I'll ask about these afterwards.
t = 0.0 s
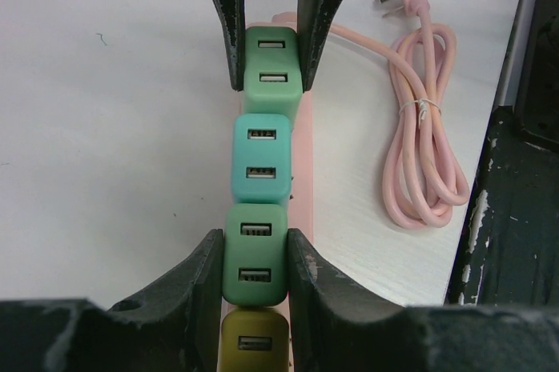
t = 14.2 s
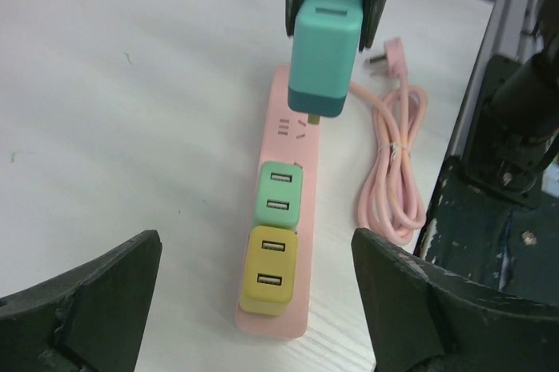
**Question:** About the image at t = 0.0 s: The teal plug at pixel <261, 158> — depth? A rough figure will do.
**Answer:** 6 inches

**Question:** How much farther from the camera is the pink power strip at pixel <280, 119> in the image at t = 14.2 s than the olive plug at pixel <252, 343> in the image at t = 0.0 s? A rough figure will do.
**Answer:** 6 inches

